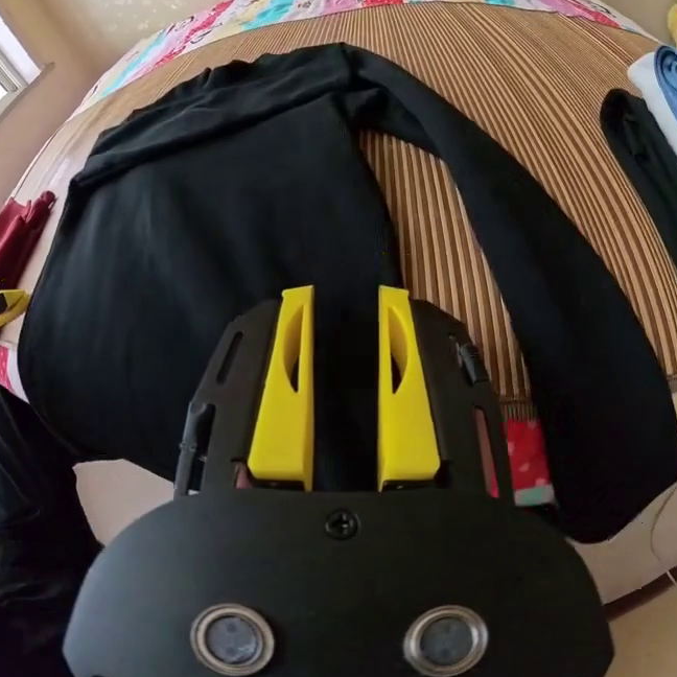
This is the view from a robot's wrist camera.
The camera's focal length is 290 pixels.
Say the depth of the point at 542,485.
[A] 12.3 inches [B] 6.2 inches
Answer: B
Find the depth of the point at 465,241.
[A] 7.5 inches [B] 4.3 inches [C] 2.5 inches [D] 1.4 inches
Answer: A
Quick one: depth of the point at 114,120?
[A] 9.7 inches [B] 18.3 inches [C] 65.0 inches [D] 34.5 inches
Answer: B
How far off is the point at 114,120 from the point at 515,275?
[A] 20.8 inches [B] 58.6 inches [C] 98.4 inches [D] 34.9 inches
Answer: D
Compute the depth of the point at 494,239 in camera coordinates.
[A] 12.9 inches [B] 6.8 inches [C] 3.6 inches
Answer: B
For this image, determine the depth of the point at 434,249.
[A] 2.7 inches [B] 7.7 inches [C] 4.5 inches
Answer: B
